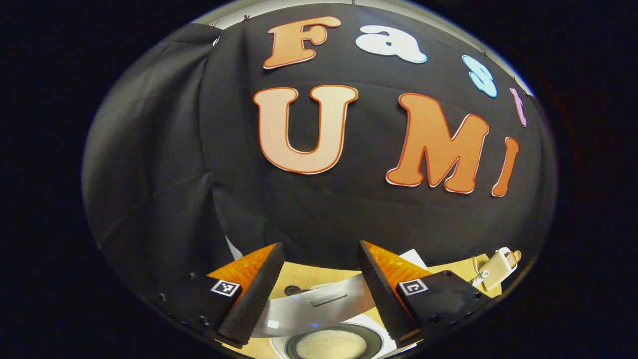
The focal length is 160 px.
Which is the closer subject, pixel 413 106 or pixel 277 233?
pixel 413 106

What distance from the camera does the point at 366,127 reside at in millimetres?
401

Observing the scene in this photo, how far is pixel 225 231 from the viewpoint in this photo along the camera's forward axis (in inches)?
27.13

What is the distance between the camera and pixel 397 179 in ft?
1.408

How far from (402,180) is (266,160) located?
0.453m

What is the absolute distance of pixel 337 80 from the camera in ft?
1.204

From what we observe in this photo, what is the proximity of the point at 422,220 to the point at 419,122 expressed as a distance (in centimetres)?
36.5

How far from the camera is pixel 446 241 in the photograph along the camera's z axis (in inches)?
18.25

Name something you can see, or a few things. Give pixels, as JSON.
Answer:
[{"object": "white rice cooker", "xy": [379, 328]}]

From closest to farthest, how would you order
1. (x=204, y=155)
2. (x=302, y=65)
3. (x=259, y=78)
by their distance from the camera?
(x=302, y=65)
(x=259, y=78)
(x=204, y=155)

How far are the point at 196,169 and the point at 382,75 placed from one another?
0.770m

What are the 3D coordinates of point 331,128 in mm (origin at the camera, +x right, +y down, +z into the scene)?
(37, -168, 424)

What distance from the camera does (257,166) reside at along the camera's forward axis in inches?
22.40

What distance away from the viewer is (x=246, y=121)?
20.01 inches

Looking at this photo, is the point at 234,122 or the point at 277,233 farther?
the point at 277,233

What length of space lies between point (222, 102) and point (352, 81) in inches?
19.19

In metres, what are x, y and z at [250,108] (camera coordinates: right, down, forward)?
(-0.245, -0.298, 0.482)

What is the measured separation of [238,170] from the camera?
1.927ft
